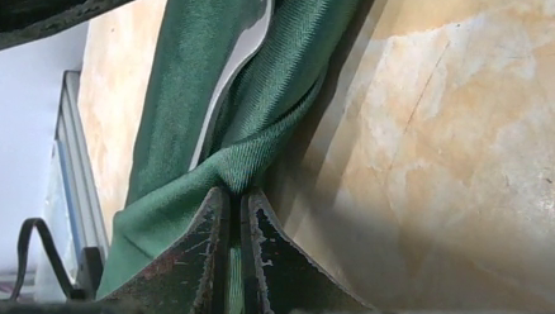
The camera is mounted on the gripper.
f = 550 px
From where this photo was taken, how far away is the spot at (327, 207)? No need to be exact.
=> 14 centimetres
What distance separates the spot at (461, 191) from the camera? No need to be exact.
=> 10 centimetres
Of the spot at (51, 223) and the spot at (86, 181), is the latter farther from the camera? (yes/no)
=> no
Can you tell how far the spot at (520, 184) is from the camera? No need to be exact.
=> 9 centimetres
